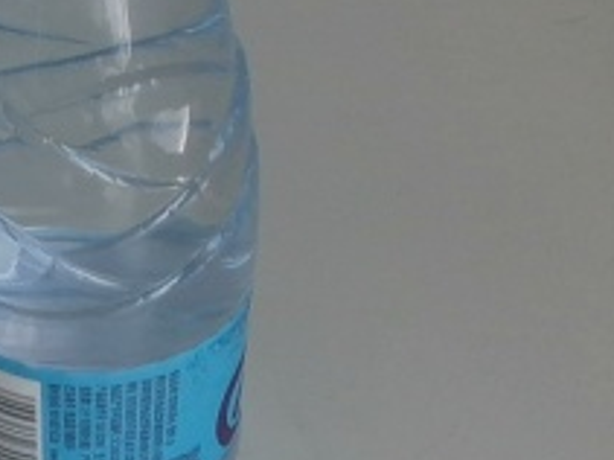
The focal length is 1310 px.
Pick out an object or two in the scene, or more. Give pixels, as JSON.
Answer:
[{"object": "water bottle", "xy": [85, 187]}]

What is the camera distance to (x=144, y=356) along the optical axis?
0.793 ft

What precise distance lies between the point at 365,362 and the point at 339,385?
0.040ft

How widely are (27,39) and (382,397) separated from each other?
15.9 centimetres

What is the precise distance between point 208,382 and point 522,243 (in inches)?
6.46

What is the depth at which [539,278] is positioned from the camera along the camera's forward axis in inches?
15.11

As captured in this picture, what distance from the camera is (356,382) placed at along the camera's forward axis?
339 mm

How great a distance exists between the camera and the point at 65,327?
23.4 cm

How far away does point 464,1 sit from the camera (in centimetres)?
51.7

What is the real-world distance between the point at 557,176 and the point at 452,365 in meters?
0.102

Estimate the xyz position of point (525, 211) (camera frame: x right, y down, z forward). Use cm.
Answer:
(6.5, -0.5, 40.9)

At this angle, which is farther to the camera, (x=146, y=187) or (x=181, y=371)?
(x=181, y=371)

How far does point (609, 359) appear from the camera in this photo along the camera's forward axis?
0.360 metres

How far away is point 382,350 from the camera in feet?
1.148

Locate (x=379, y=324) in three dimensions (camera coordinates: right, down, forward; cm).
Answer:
(1.9, 2.5, 35.8)

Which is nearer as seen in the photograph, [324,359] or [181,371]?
[181,371]

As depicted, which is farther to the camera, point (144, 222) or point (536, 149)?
point (536, 149)

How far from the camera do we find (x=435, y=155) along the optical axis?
1.406 feet
